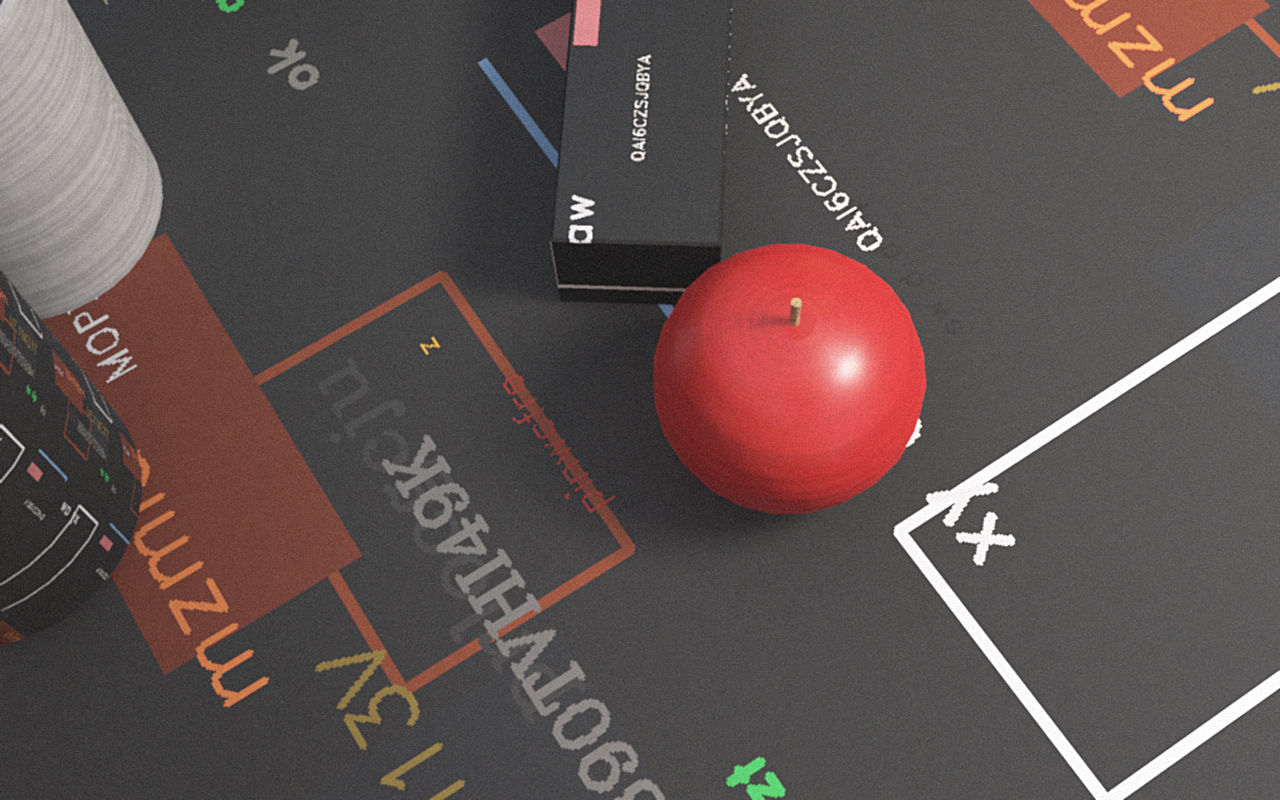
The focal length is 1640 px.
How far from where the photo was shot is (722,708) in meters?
0.428

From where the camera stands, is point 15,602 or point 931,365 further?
point 931,365

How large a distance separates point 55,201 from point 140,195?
3.9cm

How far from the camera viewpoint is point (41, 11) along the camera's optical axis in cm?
40.8

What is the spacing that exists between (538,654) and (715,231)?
0.405 ft

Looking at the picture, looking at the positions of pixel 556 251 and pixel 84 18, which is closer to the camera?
pixel 556 251

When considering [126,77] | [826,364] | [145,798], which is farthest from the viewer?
[126,77]

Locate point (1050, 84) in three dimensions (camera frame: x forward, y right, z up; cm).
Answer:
(50.5, 12.6, 9.7)

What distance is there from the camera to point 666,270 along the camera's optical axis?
458 mm

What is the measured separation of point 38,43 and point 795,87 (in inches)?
8.72

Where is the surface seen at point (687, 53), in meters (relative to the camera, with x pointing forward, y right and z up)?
(0.470, 0.014, 0.099)

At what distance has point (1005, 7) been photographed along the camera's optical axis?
51.7 cm

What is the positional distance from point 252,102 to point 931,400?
0.229 m

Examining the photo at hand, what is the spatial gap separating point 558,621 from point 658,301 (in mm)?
99

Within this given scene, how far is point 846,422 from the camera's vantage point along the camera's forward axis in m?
0.400

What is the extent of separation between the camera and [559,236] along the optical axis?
0.447m

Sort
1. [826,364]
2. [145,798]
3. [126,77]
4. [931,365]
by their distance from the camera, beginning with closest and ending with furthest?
[826,364]
[145,798]
[931,365]
[126,77]

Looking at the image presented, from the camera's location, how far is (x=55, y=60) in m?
0.419

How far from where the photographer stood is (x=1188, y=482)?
45.0 cm

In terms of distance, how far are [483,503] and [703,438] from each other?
7.7 centimetres

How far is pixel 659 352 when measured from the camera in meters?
0.423

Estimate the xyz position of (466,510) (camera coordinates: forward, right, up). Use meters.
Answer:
(0.454, -0.048, -0.031)

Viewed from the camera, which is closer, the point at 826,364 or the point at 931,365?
the point at 826,364
